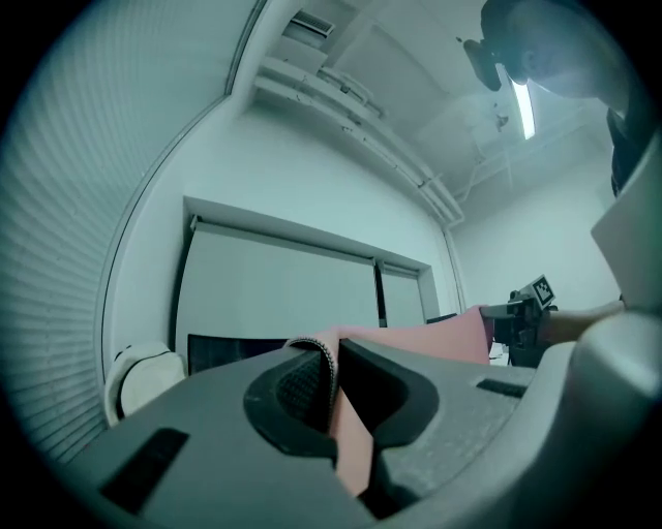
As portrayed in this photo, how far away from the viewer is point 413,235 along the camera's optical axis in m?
1.665

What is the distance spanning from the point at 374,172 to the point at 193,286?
1.981m

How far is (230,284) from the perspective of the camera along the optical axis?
2.319ft

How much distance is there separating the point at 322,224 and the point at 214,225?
0.624 meters

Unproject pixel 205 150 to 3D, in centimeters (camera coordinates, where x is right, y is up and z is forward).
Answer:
(-74.2, 66.5, 64.2)

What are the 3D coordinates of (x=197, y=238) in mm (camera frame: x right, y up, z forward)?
(-706, 132, 662)

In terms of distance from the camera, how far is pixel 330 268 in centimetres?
107.6

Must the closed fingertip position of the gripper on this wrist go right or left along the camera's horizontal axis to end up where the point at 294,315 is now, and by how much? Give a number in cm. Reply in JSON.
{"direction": "left", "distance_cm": 22.2}

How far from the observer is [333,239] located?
103.5 centimetres

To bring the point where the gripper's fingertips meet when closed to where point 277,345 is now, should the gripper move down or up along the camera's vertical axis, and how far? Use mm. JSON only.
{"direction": "down", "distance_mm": 201}

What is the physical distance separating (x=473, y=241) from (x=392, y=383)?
348.7cm

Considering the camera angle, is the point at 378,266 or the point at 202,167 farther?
the point at 378,266

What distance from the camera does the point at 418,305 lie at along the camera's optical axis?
1.654 meters

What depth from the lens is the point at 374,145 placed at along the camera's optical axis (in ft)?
4.212

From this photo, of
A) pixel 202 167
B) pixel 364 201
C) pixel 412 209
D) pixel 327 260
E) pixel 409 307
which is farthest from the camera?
pixel 412 209

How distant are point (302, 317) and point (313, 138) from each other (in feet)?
5.005

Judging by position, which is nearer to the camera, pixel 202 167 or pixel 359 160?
pixel 202 167

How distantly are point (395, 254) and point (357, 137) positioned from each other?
45.30 inches

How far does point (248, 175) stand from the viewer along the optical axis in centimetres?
76.8

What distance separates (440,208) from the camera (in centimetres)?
215.5

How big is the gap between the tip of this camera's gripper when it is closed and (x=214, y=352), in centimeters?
45.1

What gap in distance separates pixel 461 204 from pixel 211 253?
3984 mm

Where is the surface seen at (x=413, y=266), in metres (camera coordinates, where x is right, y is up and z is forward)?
(0.914, -0.031, 1.643)

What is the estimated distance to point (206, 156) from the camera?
0.637 m

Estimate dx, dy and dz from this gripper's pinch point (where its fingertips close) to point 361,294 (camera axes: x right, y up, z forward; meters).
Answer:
(0.216, -0.188, 1.052)

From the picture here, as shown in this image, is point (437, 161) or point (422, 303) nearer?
point (422, 303)

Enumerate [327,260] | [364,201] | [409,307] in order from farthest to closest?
[409,307] > [364,201] > [327,260]
